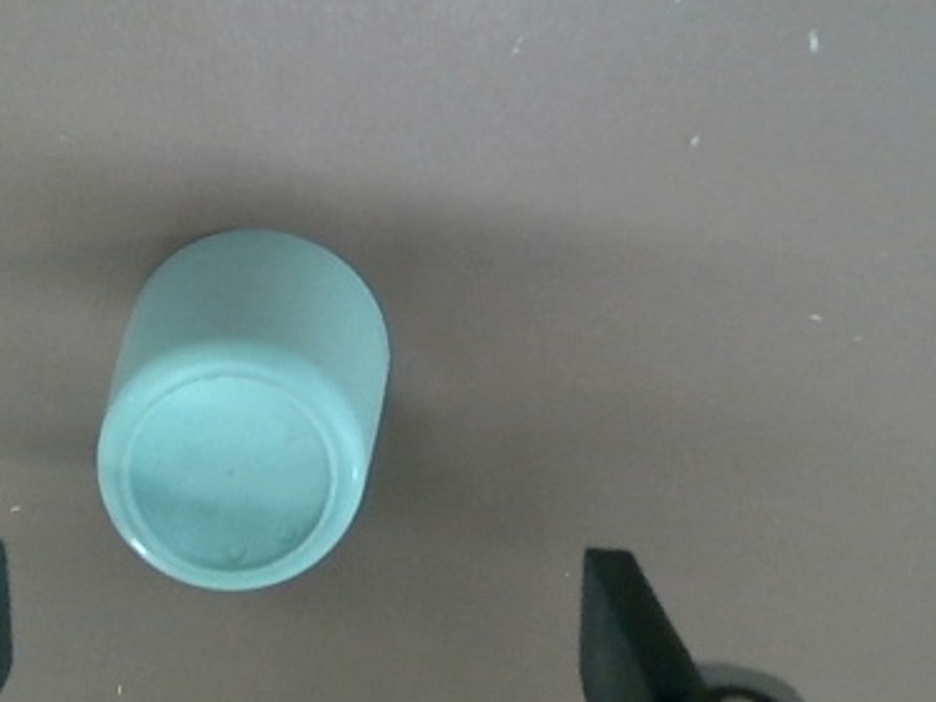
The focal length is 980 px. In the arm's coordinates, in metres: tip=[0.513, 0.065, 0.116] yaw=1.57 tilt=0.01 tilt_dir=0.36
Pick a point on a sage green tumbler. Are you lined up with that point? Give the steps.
Sage green tumbler: pixel (252, 363)
Spot straight below the gripper: (313, 483)
Error right in the picture ≈ -0.012 m
Error up in the picture ≈ 0.026 m
Picture right, in the arm's axes = (cos(yaw), sin(yaw)) = (cos(1.57), sin(1.57)) = (0.001, 1.000)
Picture up, in the arm's axes = (-sin(yaw), cos(yaw)) = (-1.000, 0.001)
Move = error right × picture right + error up × picture up = -0.012 × (0.001, 1.000) + 0.026 × (-1.000, 0.001) = (-0.026, -0.012) m
New position = tip + move = (0.513, 0.065) + (-0.026, -0.012) = (0.487, 0.053) m
Distance to move = √((-0.026)² + (-0.012)²) = 0.029 m
Lined up (within 0.02 m)? 0.029 ≥ 0.02, so no
